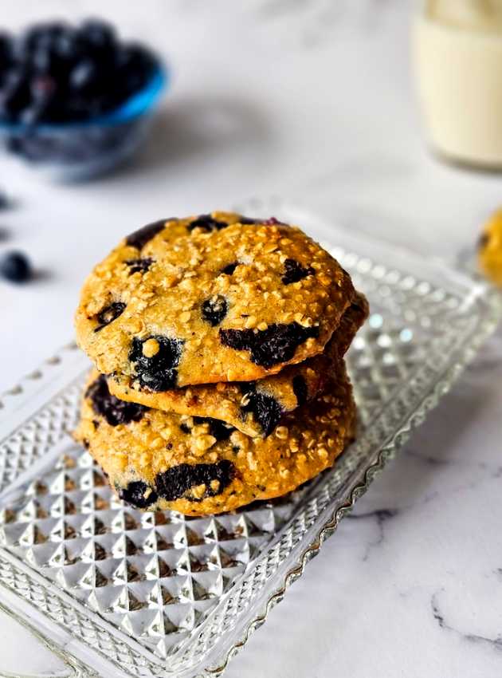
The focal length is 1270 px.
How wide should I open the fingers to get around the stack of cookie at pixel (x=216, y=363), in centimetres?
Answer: Approximately 7.7 cm
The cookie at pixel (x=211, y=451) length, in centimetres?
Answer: Approximately 6.9 cm
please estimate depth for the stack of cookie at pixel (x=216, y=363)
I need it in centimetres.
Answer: Approximately 31.8 cm
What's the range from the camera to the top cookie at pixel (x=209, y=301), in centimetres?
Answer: Approximately 33.1 cm
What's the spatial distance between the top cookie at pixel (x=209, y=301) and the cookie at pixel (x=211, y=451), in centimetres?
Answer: Approximately 4.0 cm
